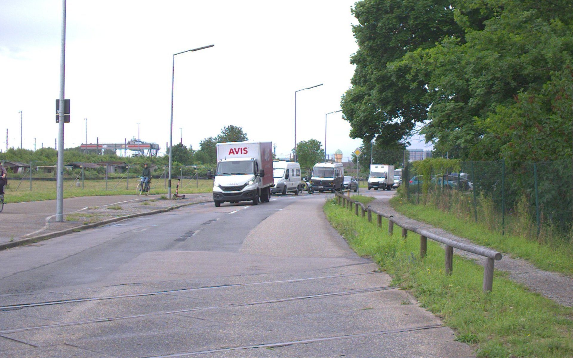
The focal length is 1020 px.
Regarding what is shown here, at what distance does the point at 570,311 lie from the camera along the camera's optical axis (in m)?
11.0

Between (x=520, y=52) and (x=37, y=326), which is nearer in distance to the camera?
(x=37, y=326)

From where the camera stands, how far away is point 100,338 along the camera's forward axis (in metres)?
9.21

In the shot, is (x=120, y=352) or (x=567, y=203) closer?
(x=120, y=352)

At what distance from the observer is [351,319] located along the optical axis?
10.6 meters

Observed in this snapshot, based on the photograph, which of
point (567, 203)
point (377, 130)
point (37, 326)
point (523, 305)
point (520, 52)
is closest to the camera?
point (37, 326)

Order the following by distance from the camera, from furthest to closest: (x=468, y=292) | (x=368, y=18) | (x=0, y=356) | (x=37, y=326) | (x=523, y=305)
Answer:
1. (x=368, y=18)
2. (x=468, y=292)
3. (x=523, y=305)
4. (x=37, y=326)
5. (x=0, y=356)

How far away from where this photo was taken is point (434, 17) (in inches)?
1611

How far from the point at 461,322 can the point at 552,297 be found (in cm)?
321

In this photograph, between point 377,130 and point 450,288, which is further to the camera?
point 377,130

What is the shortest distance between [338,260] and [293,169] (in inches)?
2251

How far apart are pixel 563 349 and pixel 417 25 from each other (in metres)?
39.2

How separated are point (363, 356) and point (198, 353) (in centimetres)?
138

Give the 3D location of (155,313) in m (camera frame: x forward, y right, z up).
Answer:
(10.91, -1.37, -1.47)

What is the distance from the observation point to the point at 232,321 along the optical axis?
409 inches

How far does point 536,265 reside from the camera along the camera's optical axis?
17309mm

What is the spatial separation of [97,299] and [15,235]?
10.9m

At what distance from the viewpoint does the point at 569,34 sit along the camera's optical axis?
90.1ft

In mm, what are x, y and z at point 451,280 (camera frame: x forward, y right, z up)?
(12549, 2044, -1282)

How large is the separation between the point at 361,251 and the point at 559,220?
4680 millimetres

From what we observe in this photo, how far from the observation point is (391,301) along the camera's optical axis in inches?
477

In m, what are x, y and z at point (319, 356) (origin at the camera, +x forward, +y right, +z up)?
(8.42, 0.29, -1.48)

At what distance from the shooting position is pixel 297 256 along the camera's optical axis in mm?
18104
